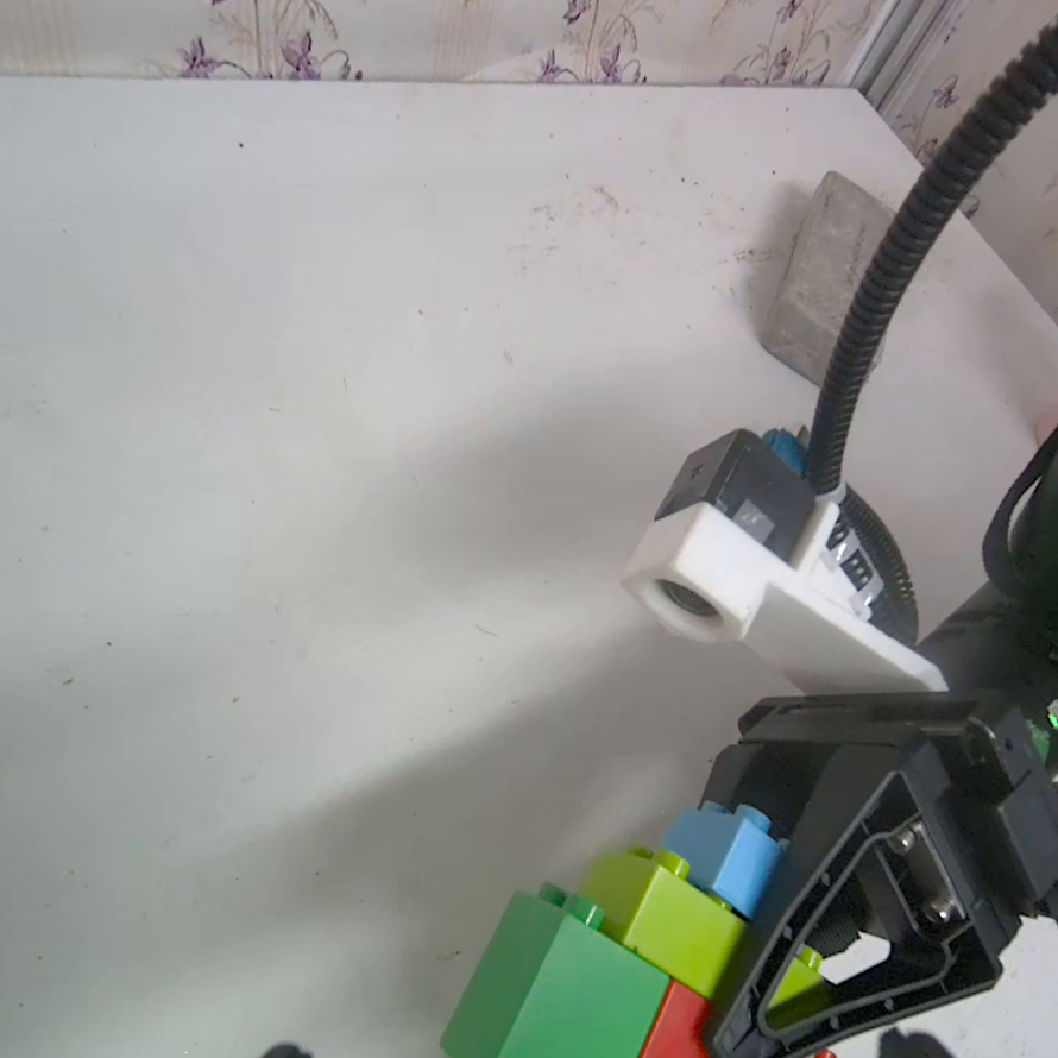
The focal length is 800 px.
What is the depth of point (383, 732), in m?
0.281
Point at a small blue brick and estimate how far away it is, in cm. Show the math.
Pixel: (719, 837)
Edge pixels: (677, 816), (769, 875)
Apparent span = √((769 − 677)² + (875 − 816)²) = 109 px
Real span ≈ 2.7 cm
Depth = focal length × real span / apparent span = 800 × 2.7 / 109 = 19.8 cm
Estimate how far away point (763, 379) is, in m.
0.457
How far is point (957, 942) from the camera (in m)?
0.203
